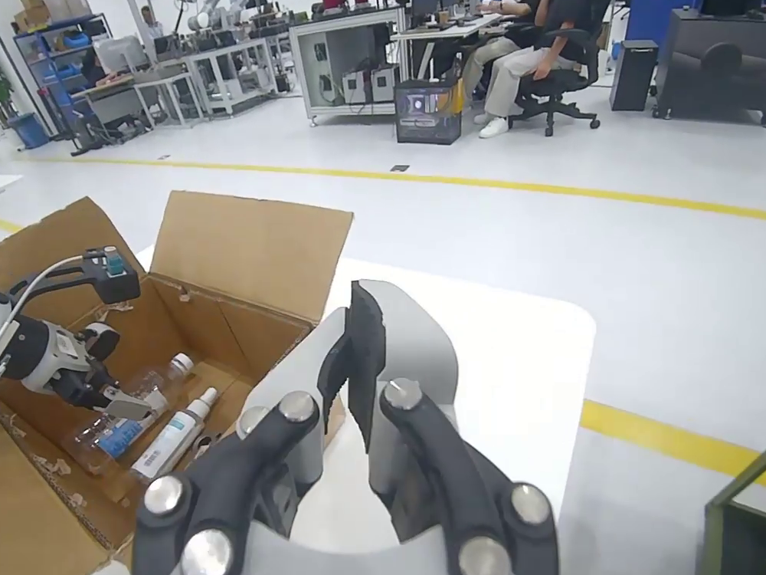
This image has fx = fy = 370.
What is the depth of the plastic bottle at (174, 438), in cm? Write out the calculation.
Physical span ~ 13.5 cm
Edges: (142, 479), (215, 389)
Span in pixels = sqrt((215 - 142)**2 + (479 - 389)**2) = 116 px
Depth = focal length * physical span / span in pixels = 370 * 13.5 / 116 = 43.1 cm
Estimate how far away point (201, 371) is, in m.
0.56
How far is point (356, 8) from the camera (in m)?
3.38
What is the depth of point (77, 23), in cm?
440.4
